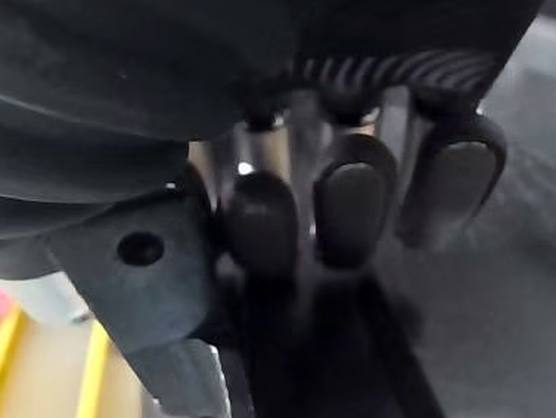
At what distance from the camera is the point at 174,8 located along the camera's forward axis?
50 mm

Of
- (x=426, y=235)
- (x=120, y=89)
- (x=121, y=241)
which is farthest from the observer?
(x=426, y=235)

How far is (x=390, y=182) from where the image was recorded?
9.4cm

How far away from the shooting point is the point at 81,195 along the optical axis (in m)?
0.06

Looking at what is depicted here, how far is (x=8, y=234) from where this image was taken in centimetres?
6.5

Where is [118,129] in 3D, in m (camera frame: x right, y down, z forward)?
(-0.020, -0.010, 0.057)

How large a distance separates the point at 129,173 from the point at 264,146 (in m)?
0.04

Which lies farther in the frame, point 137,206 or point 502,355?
point 502,355

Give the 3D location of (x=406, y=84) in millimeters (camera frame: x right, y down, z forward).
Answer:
(23, -22, 81)

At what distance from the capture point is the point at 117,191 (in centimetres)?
6.4

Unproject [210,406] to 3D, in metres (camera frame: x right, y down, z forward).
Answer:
(-0.017, 0.049, 0.105)

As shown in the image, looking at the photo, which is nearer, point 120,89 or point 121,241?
point 120,89

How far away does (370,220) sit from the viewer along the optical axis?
98 millimetres

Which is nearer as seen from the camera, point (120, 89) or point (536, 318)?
point (120, 89)

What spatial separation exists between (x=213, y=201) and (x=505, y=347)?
0.09 m

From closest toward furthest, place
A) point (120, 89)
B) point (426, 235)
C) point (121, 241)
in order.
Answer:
point (120, 89) < point (121, 241) < point (426, 235)

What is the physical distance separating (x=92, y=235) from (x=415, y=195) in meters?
0.07

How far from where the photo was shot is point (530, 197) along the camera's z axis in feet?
0.53

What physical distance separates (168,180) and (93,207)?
0.040 feet

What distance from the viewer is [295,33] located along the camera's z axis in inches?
2.58

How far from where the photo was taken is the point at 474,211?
4.02 inches

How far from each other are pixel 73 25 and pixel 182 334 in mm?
65

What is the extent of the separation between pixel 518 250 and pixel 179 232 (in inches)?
4.70
